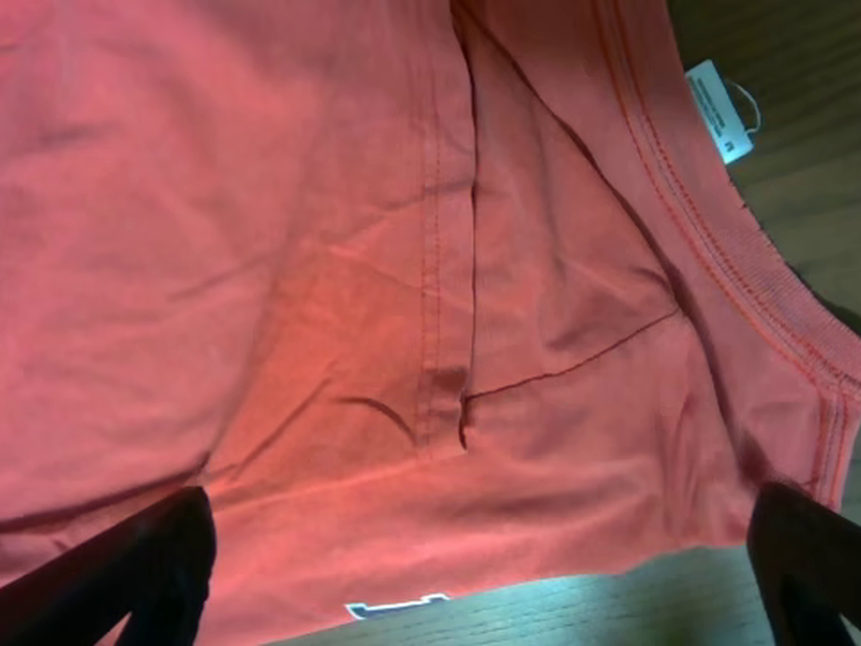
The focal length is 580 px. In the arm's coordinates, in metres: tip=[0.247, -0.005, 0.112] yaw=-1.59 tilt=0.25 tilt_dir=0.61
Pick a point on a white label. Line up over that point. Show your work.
White label: pixel (711, 97)
Going straight down, the gripper lands at: (529, 340)
Offset right in the picture: about 0.055 m
Offset up in the picture: about 0.084 m
Picture right, in the arm's axes = (cos(yaw), sin(yaw)) = (cos(-1.59), sin(-1.59)) = (-0.019, -1.000)
Picture up, in the arm's axes = (-sin(yaw), cos(yaw)) = (1.000, -0.019)
Move = offset right * picture right + offset up * picture up = 0.055 * (-0.019, -1.000) + 0.084 * (1.000, -0.019) = (0.083, -0.057) m
Goal = tip + move = (0.247, -0.005) + (0.083, -0.057) = (0.330, -0.062) m
Length of the move = sqrt(0.083^2 + (-0.057)^2) = 0.101 m
Lined up to begin with (within 0.02 m)? 0.101 >= 0.02, so no
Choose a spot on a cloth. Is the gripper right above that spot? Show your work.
Cloth: pixel (348, 270)
Going straight down, the gripper lands at: (529, 340)
Offset right in the picture: about -0.068 m
Offset up in the picture: about 0.025 m
Picture right, in the arm's axes = (cos(yaw), sin(yaw)) = (cos(-1.59), sin(-1.59)) = (-0.019, -1.000)
Picture up, in the arm's axes = (-sin(yaw), cos(yaw)) = (1.000, -0.019)
Move = offset right * picture right + offset up * picture up = -0.068 * (-0.019, -1.000) + 0.025 * (1.000, -0.019) = (0.026, 0.068) m
Goal = tip + move = (0.247, -0.005) + (0.026, 0.068) = (0.273, 0.063) m
Length of the move = sqrt(0.026^2 + 0.068^2) = 0.073 m
Lined up (within 0.02 m)? 0.073 >= 0.02, so no
